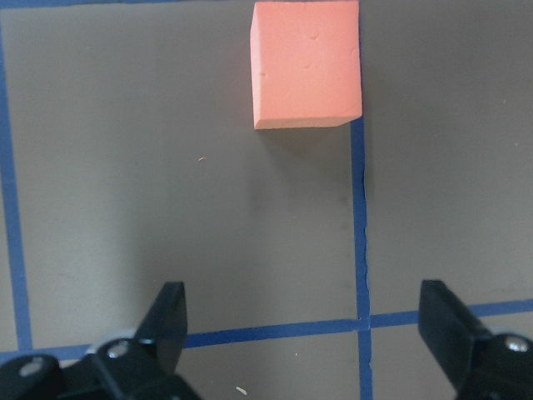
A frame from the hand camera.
(1) To get the tool pointing straight at the block, which way do I go and by how much? Round it.
Solution: Needs 0 inches to the right and 4 inches up to point at the block.
